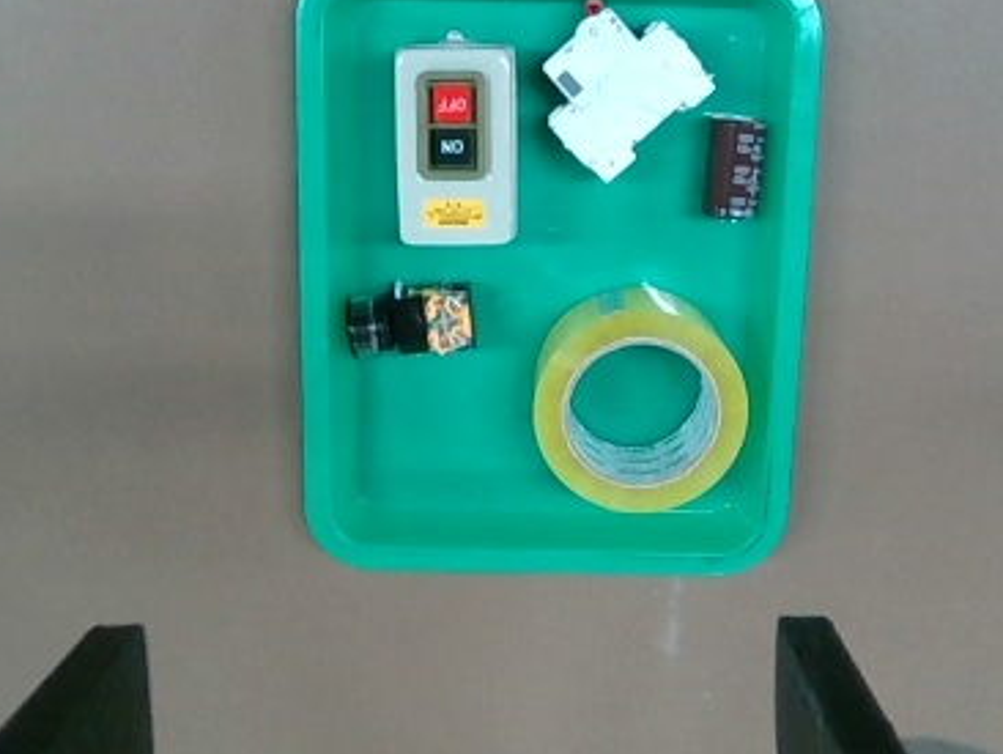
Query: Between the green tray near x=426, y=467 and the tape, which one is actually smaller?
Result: the tape
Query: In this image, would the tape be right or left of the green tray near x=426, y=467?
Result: right
